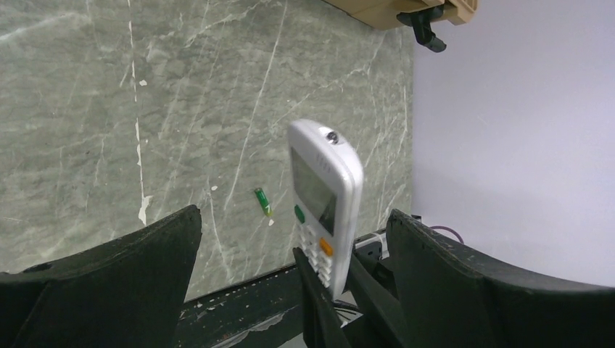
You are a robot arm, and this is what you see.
If I wanted my jaws lined up with the green battery at (x=265, y=206), how far would I slide sideways? Use inches.
Answer: left 2.1 inches
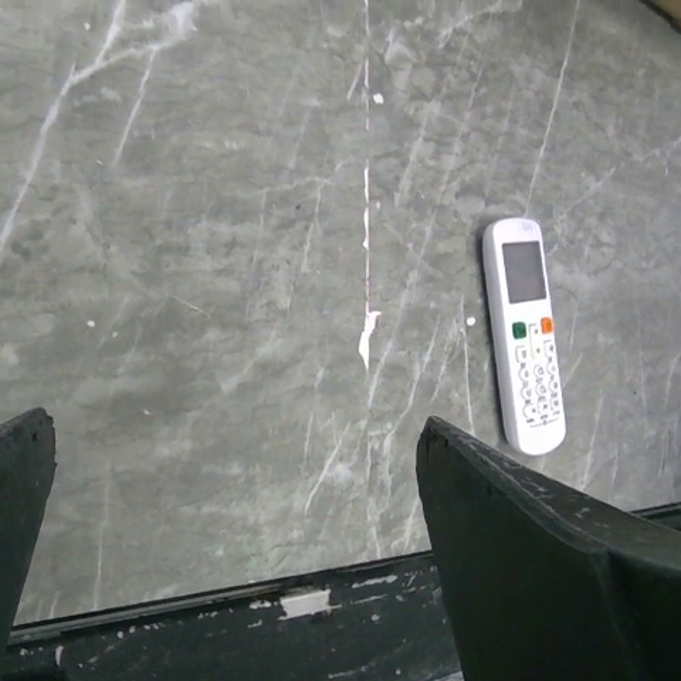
If I wanted my jaws lined up with the remote at (x=512, y=241), how far would I slide sideways? Use inches.
Answer: right 6.2 inches
